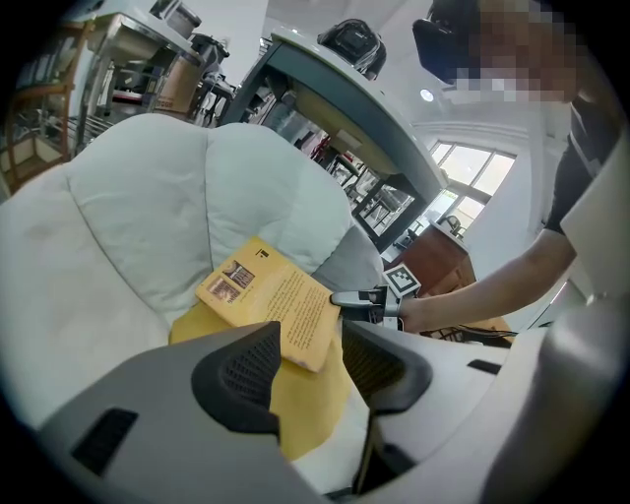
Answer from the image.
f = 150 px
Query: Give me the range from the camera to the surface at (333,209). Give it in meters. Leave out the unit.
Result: 0.42
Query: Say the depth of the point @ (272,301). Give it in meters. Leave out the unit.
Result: 0.24
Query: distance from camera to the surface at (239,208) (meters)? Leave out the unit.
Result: 0.27
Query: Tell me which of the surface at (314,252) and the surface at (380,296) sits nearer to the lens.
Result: surface at (380,296)
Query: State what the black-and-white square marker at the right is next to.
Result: The marker is next to the person's hand, by a gripping tool.
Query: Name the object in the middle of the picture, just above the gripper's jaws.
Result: a yellow book
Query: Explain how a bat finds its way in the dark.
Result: Many bats make high-pitched calls and listen for the echoes that bounce back.
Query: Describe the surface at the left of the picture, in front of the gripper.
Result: It is a pale, padded cushion with seams dividing it into puffy sections.
